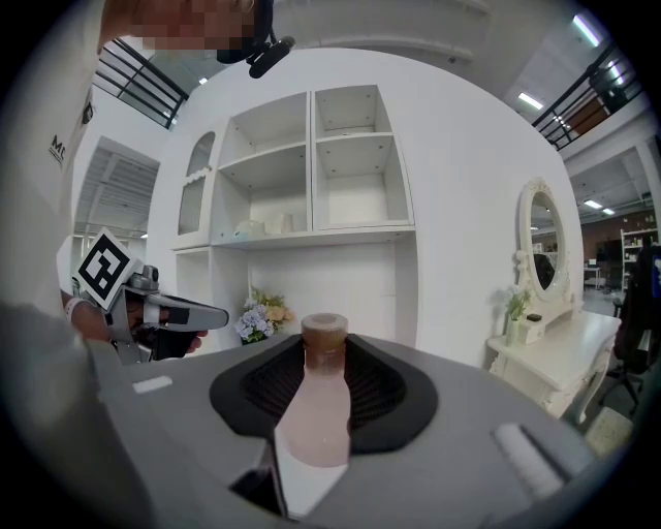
**Question:** How far into the scene is the point at <273, 121>, counting from the camera, in cm?
**Answer:** 58.2

**Question:** Give a pixel on the brown cap, and its distance along the optical axis in cm.
**Answer:** <322, 334>, 9.9 cm

**Question:** From where this photo was taken, how far away is the point at <217, 261>, in cm?
**Answer:** 52.9

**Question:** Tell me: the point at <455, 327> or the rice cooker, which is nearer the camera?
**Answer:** Rice cooker not found

